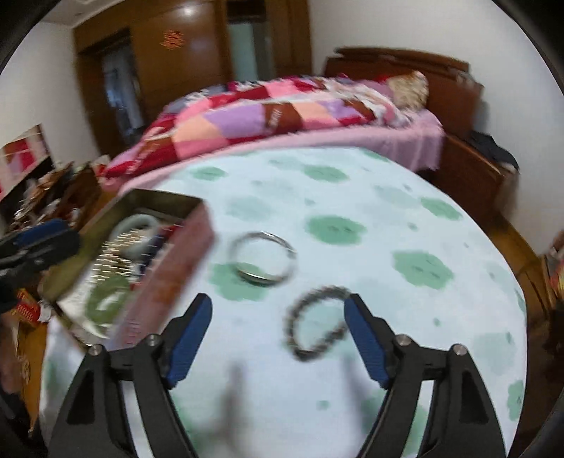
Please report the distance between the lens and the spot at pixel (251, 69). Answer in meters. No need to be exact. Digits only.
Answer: 2.93
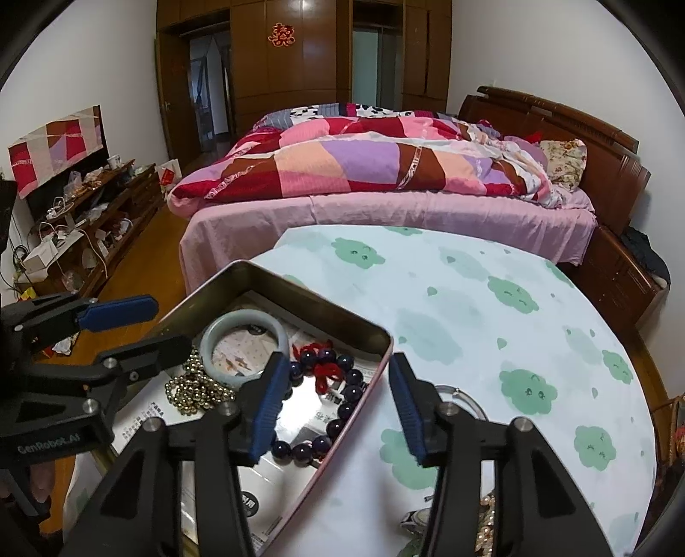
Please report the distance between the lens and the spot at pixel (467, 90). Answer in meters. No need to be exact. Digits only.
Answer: 2.05
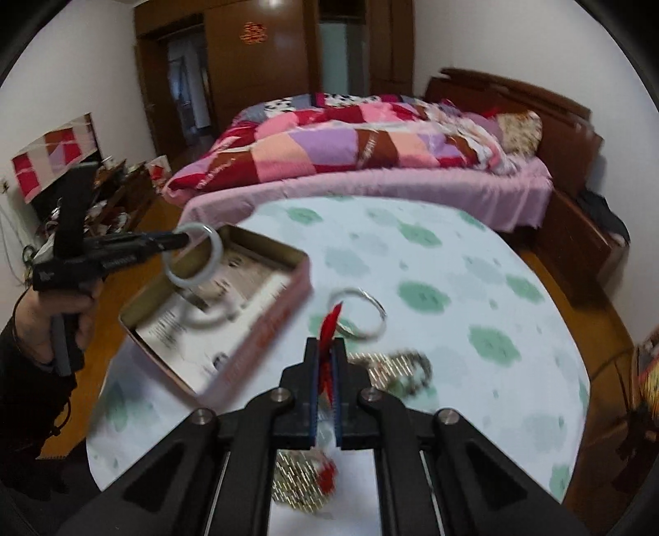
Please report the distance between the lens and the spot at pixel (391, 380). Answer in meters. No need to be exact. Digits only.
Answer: 0.19
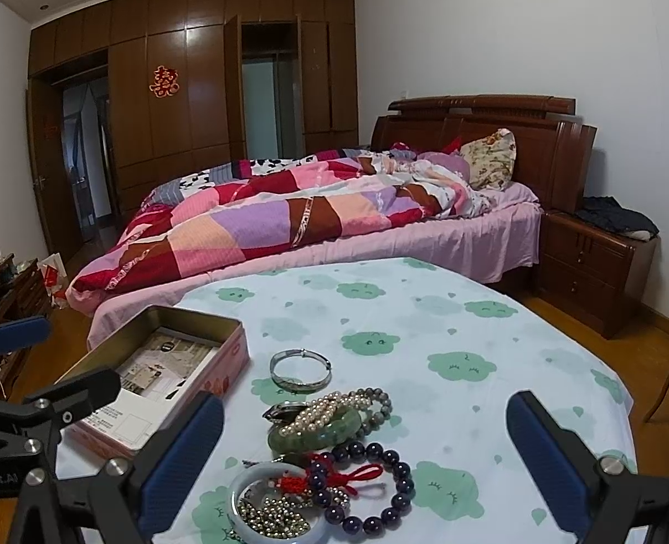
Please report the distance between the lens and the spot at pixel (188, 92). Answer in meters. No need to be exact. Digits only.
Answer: 2.76
